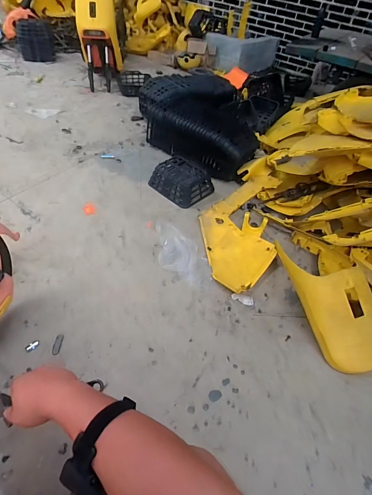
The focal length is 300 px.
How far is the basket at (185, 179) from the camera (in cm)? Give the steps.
Edge pixels: (157, 164), (205, 197)
Physical size ≈ 32.2 cm
Size in pixels = √((205 − 157)² + (197 − 164)²) = 58 px
Distance = focal length × physical size / size in pixels = 300 × 32.2 / 58 = 166.6 cm
